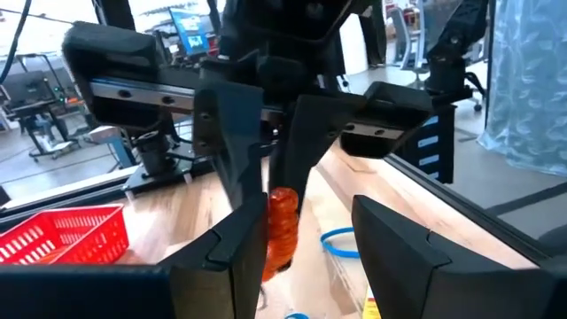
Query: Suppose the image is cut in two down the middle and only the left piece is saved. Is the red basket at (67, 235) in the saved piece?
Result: yes
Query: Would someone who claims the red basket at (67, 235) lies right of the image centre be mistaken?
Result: yes
